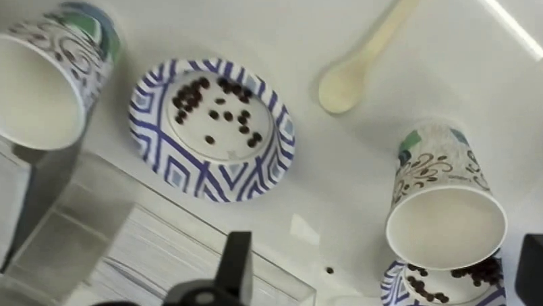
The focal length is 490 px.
From this vantage point, how far off is the spoon? (in mm) Number only. 420
I'm about to grab the patterned bowl located at x=213, y=133. How wide is it? (in mm) Number only. 152
